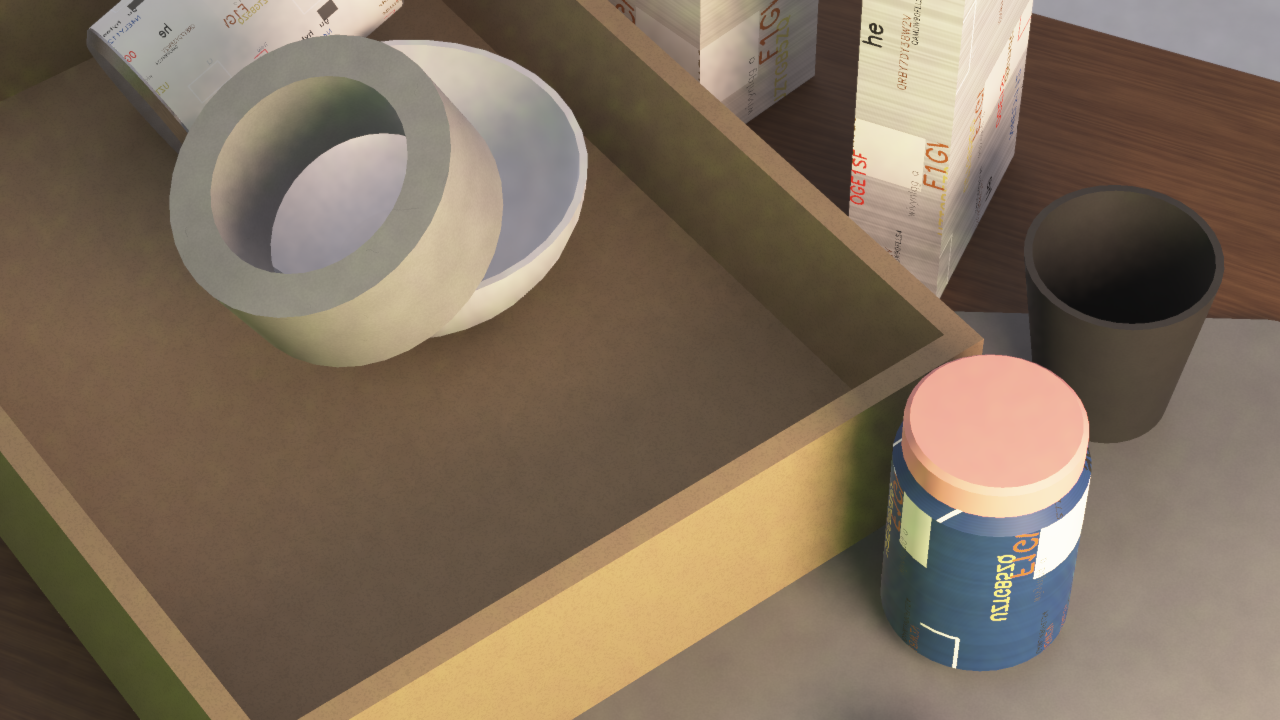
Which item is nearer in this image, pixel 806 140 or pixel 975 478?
pixel 975 478

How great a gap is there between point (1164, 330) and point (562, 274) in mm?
245

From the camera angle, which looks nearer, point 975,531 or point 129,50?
point 975,531

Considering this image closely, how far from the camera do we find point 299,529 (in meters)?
1.068

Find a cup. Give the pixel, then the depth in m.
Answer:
(1119,281), 1.103 m

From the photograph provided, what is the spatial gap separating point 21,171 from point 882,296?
36.8 centimetres

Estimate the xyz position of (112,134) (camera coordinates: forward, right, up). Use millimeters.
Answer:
(1204, -216, 92)

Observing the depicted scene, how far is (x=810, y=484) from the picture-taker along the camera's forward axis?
3.339 ft

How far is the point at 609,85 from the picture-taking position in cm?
115.9

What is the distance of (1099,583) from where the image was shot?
1.053 metres

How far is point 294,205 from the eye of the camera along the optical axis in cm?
115.7

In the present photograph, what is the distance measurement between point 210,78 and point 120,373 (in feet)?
0.392

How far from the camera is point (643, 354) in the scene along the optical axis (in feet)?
3.682

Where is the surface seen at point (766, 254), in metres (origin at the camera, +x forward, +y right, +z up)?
(1.116, 0.048, 0.040)

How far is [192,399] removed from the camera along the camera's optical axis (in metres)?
1.109

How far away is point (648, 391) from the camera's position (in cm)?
111.0

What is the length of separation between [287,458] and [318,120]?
126mm

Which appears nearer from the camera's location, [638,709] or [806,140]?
[638,709]
